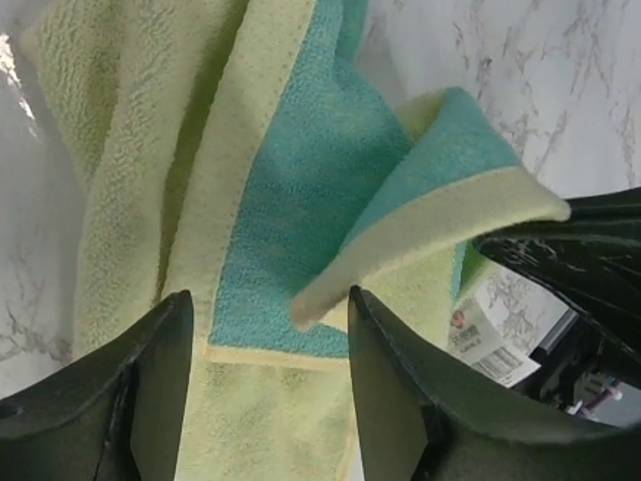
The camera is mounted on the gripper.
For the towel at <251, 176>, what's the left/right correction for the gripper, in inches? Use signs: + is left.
0.2
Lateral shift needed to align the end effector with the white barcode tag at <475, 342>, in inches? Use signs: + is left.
-4.9
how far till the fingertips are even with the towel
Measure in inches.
1.4
